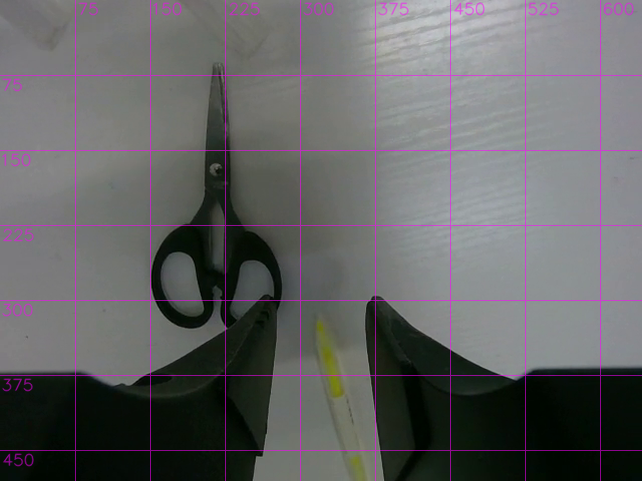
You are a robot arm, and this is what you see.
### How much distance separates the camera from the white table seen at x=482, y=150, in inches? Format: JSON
{"answer_in": 6.0}

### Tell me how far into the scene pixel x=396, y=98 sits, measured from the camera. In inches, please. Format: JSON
{"answer_in": 5.7}

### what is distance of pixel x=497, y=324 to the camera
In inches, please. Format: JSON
{"answer_in": 7.4}

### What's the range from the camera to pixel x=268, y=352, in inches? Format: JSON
{"answer_in": 4.9}

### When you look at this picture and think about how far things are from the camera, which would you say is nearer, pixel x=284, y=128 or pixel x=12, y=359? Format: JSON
{"answer": "pixel x=284, y=128"}

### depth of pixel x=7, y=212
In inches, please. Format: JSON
{"answer_in": 6.4}

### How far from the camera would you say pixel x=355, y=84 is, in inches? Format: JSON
{"answer_in": 5.6}

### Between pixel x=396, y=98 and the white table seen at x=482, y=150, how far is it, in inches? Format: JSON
{"answer_in": 1.6}

